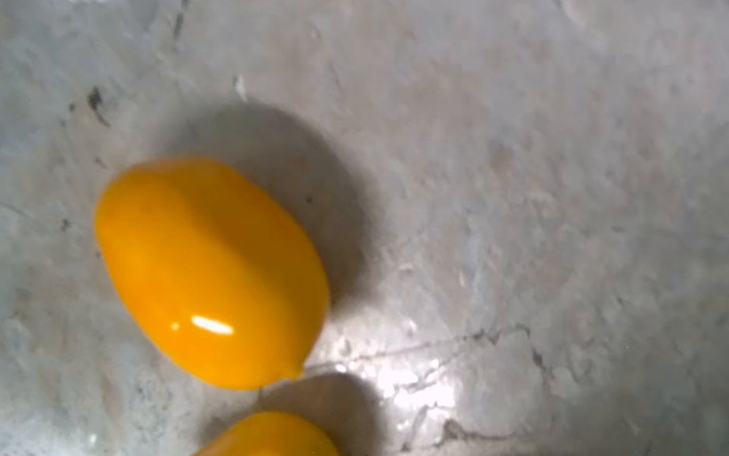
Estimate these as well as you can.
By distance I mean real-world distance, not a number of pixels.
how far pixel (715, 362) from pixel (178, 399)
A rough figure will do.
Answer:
approximately 101 millimetres
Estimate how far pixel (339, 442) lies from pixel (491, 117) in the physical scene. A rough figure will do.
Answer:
approximately 63 millimetres
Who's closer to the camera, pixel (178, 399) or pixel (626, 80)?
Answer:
pixel (626, 80)
